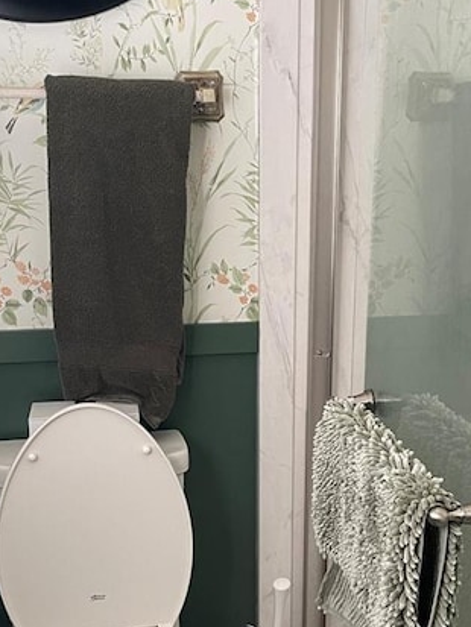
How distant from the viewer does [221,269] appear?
6.67 feet

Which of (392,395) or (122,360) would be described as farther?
(122,360)

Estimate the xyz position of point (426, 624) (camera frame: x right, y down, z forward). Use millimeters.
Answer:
(260, 422, 1300)

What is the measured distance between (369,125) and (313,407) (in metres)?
0.62

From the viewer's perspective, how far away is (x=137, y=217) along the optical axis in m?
1.91

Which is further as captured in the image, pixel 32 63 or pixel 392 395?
pixel 32 63

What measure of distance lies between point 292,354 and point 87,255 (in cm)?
48

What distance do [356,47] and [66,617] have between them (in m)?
1.19

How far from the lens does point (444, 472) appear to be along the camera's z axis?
1362 mm

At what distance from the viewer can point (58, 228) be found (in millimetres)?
1884

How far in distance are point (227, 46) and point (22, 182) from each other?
1.55 feet

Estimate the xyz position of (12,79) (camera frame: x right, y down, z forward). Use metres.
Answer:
(-0.42, -0.43, 1.91)

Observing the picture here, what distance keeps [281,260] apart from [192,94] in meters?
0.38

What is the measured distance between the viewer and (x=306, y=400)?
208 cm

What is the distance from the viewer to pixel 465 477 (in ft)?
4.23

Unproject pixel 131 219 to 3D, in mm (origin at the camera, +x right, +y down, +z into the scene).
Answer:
(-197, -176, 1905)

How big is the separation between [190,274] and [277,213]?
213mm

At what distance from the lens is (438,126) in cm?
141

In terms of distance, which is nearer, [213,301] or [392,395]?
[392,395]

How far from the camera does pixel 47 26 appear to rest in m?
1.90

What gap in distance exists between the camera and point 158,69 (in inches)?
76.8
